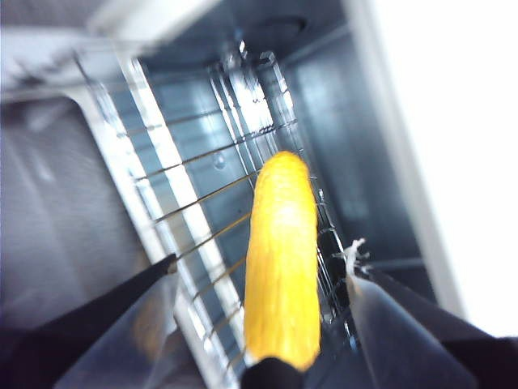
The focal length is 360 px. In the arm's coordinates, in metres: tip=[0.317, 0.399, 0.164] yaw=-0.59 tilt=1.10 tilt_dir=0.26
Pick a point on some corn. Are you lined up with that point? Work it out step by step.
Corn: at (281, 299)
Going straight down, the gripper lands at: (68, 288)
Gap right in the image ≈ -0.012 m (measured in the arm's xy plane; from this camera angle, the point appears right of the landing spot)
Gap up in the image ≈ -0.014 m
Image right, in the arm's axes = (cos(yaw), sin(yaw)) = (cos(-0.59), sin(-0.59)) = (0.831, -0.556)
Image up, in the arm's axes = (-sin(yaw), cos(yaw)) = (0.556, 0.831)
Move = gap right × image right + gap up × image up = -0.012 × (0.831, -0.556) + (-0.014) × (0.556, 0.831) = (-0.018, -0.005) m
Goal = tip + move = (0.317, 0.399) + (-0.018, -0.005) = (0.299, 0.394) m
Distance to move = √((-0.018)² + (-0.005)²) = 0.019 m
Lined up (within 0.02 m)? 0.019 < 0.02, so yes
